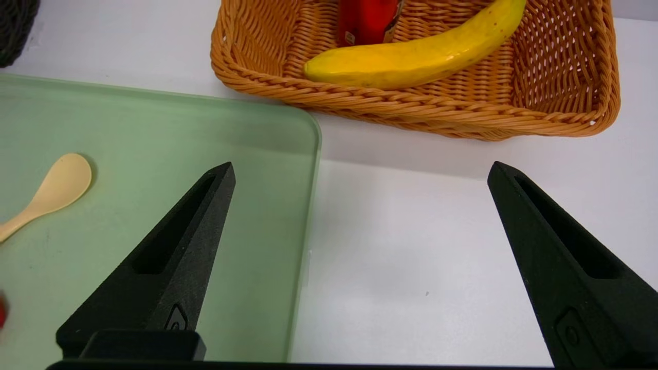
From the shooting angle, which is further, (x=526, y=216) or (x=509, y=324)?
(x=509, y=324)

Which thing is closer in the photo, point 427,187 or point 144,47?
point 427,187

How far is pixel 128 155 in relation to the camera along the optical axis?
30.3cm

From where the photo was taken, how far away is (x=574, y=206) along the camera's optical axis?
301 millimetres

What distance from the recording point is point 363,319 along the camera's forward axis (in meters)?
0.27

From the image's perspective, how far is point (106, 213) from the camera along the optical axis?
11.28 inches

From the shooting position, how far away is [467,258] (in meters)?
0.28

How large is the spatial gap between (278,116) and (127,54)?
17.5 cm

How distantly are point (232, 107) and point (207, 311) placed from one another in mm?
183

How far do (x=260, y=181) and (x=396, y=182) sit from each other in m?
0.12

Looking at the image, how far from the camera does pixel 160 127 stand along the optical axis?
0.31 meters

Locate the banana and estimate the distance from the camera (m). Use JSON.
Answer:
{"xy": [411, 59], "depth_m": 0.289}

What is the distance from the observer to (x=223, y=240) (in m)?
0.28

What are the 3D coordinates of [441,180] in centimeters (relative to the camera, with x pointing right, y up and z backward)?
(10.1, 0.7, -30.6)

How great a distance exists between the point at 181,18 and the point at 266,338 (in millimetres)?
334

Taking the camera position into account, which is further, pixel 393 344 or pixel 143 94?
pixel 143 94

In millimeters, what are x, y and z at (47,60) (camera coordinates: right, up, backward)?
(-288, 128, -334)

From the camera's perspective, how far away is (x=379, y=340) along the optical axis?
0.863ft
